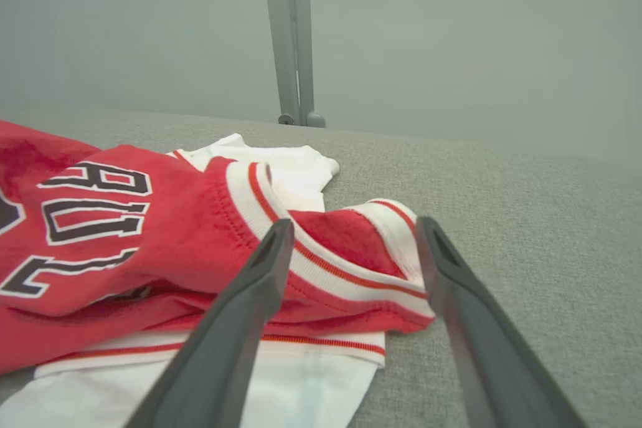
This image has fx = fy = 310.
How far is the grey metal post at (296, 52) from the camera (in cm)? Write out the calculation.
True size ~ 7.4 cm
Opposite edges: (273, 55), (312, 51)
Size in the image = sqrt((312 - 273)**2 + (55 - 51)**2) = 39 px
Distance from the camera = focal length * true size / size in the image = 310 * 7.4 / 39 = 58.8 cm
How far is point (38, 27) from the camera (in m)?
0.57
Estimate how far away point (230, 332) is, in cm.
6.8
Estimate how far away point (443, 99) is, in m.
0.57
